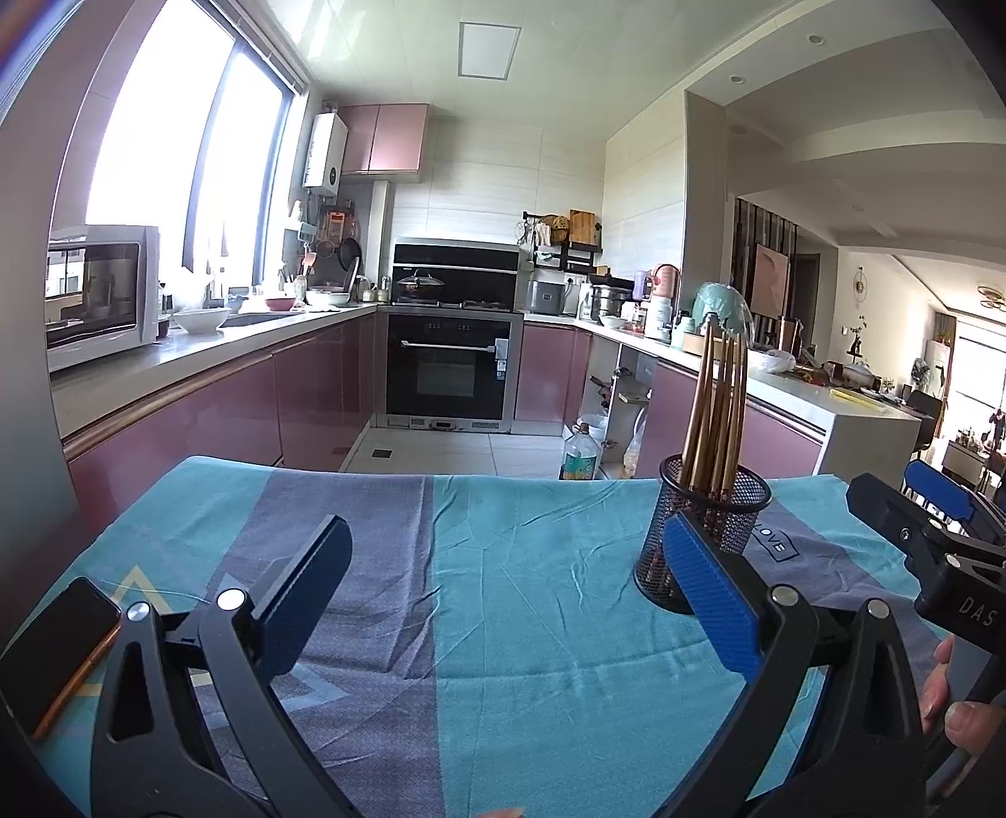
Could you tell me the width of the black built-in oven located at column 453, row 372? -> 0.81 m.
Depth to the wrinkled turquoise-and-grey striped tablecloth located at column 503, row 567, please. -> 0.28 m.
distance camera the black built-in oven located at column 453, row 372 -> 2.36 m.
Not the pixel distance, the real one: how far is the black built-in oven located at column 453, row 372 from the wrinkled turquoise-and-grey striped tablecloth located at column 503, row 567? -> 2.14 m.
